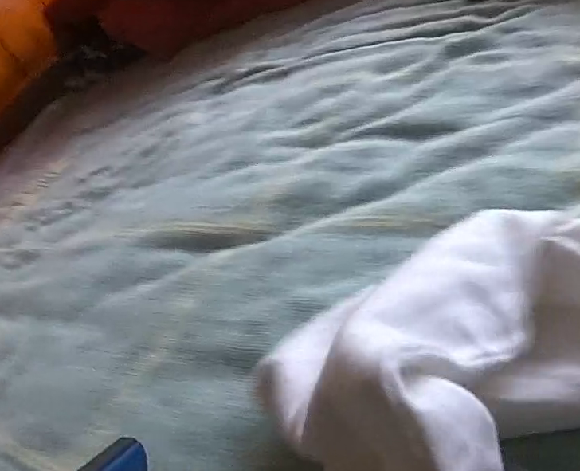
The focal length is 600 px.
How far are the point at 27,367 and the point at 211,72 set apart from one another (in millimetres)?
383

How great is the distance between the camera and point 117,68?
892 mm

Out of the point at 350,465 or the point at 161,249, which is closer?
the point at 350,465

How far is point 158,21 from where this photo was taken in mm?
746

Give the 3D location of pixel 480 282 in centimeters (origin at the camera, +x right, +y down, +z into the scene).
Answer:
(4.8, 1.1, 14.4)

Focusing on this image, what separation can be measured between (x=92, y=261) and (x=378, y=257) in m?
0.202

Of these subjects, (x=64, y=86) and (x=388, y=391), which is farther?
(x=64, y=86)

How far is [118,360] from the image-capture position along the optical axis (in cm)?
26.6

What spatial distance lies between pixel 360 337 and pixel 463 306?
0.028 meters

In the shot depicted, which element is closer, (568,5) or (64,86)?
(568,5)

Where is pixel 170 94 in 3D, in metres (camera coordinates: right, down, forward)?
(-0.123, -0.149, 0.602)

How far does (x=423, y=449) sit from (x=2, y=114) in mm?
965

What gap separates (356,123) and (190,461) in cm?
22.1

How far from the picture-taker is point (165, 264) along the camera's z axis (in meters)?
0.314

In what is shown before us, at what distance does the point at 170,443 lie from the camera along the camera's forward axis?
0.209 metres

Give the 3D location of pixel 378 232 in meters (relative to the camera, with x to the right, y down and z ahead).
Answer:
(0.038, -0.002, 0.251)

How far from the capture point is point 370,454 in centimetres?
12.1

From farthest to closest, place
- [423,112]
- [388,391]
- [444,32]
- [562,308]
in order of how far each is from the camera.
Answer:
[444,32], [423,112], [562,308], [388,391]

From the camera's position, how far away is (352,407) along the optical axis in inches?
4.86

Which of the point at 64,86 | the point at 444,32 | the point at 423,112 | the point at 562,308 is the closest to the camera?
the point at 562,308

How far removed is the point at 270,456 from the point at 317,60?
350mm

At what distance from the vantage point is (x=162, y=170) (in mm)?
432

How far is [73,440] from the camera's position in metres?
0.235
